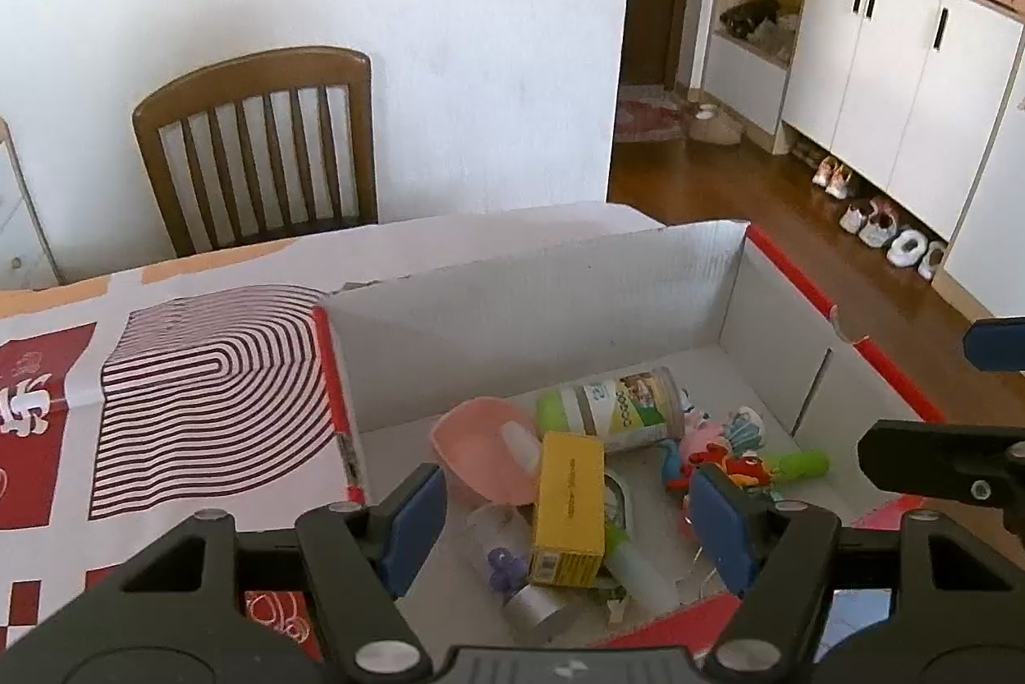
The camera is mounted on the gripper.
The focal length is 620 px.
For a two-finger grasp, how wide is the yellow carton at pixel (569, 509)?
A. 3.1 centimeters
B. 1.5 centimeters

A. 3.1 centimeters

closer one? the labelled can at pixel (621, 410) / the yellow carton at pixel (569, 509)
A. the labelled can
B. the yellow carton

B. the yellow carton

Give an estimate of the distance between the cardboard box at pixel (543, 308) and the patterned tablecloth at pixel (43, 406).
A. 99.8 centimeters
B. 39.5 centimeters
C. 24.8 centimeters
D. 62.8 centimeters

B. 39.5 centimeters

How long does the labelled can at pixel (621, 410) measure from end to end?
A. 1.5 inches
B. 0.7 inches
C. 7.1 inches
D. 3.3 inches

D. 3.3 inches

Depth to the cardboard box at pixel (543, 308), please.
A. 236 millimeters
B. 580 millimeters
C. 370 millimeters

C. 370 millimeters

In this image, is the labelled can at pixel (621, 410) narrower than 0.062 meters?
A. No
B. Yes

B. Yes

